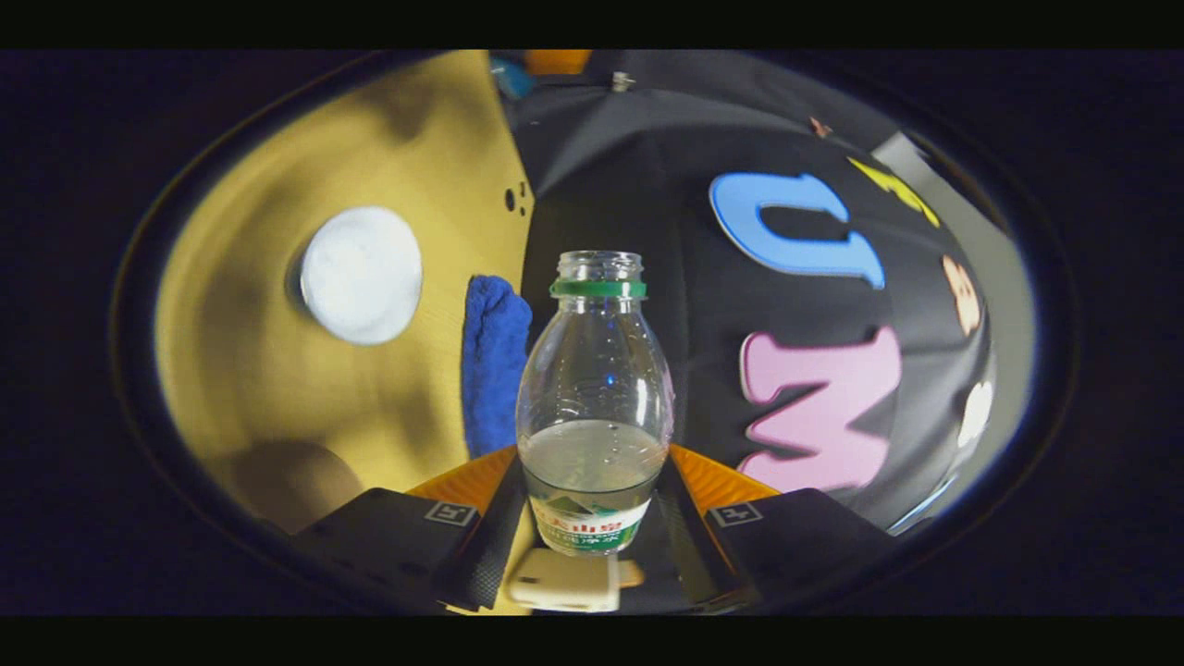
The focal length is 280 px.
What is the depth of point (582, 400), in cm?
9.8
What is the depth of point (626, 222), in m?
0.52
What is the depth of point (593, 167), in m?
0.46
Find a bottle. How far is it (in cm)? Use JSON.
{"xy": [594, 419], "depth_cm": 9.8}
